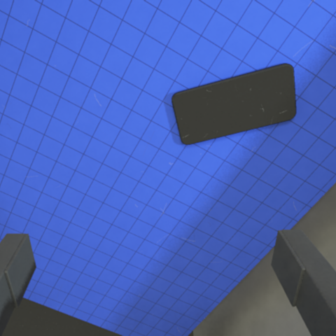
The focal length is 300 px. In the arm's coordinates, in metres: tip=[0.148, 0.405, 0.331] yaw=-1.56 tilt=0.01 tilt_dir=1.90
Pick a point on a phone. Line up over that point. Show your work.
Phone: at (236, 104)
Spot straight below the gripper: (150, 89)
Gap right in the picture: about 0.103 m
Gap up in the picture: about -0.019 m
Picture right, in the arm's axes = (cos(yaw), sin(yaw)) = (cos(-1.56), sin(-1.56)) = (0.011, -1.000)
Picture up, in the arm's axes = (-sin(yaw), cos(yaw)) = (1.000, 0.011)
Move = gap right * picture right + gap up * picture up = 0.103 * (0.011, -1.000) + (-0.019) * (1.000, 0.011) = (-0.018, -0.103) m
New position = tip + move = (0.148, 0.405) + (-0.018, -0.103) = (0.130, 0.302) m
Length of the move = sqrt((-0.018)^2 + (-0.103)^2) = 0.105 m
Already lined up (within 0.02 m)? 0.105 >= 0.02, so no
